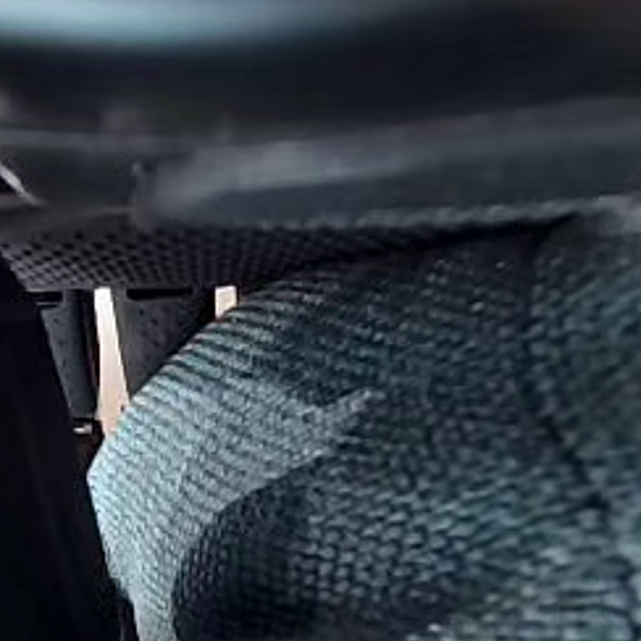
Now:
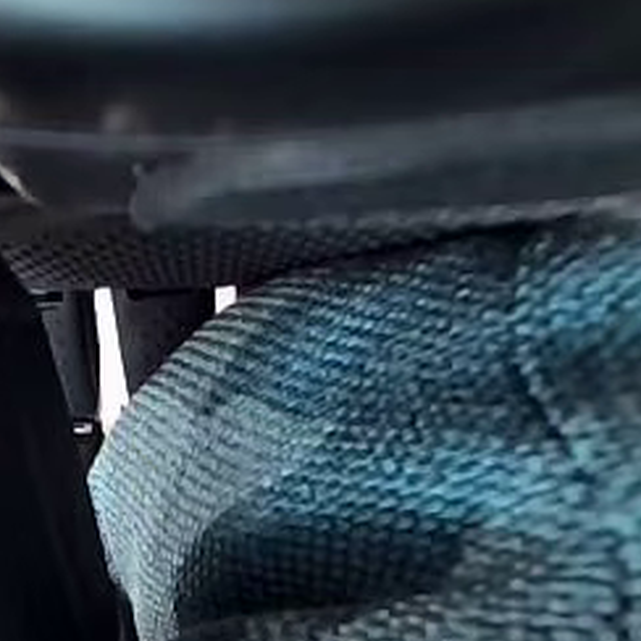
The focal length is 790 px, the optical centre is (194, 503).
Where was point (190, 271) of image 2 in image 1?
on the gripper
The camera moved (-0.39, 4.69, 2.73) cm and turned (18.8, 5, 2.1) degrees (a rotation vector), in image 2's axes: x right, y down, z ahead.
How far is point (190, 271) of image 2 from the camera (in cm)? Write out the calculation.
In image 1: it moves with the camera, so can't triangulate
Depth by eye ≈ 8.0 cm
